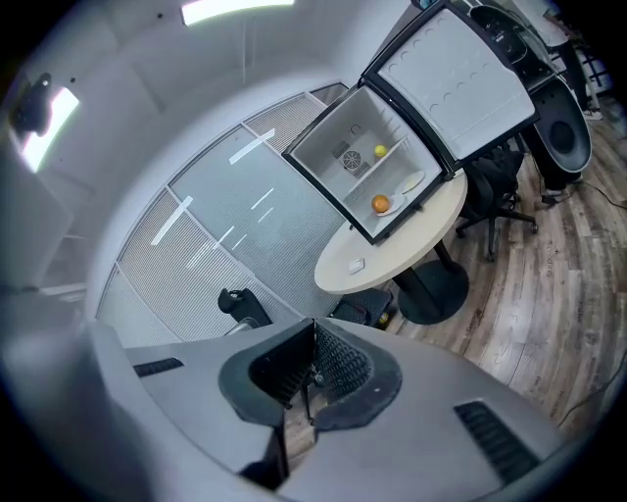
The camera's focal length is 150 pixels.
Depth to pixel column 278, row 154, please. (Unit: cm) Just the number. 142.6
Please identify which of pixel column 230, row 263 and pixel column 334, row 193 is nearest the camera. pixel column 334, row 193
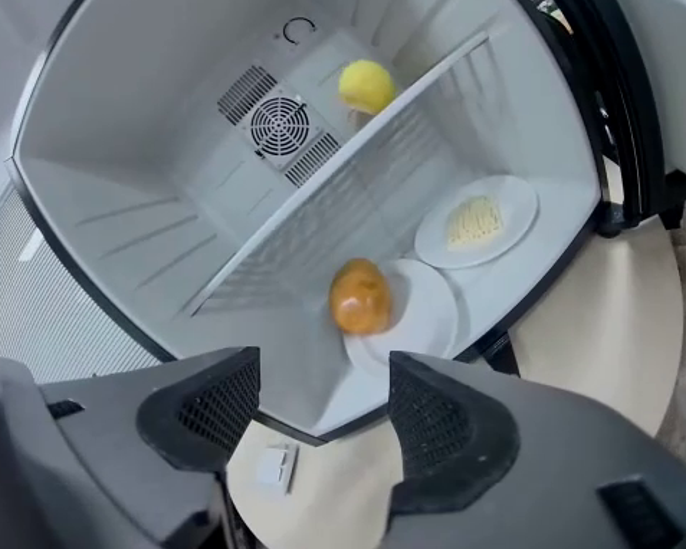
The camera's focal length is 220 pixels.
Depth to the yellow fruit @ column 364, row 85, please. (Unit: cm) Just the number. 11.9
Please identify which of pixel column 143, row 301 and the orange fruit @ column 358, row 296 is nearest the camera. pixel column 143, row 301
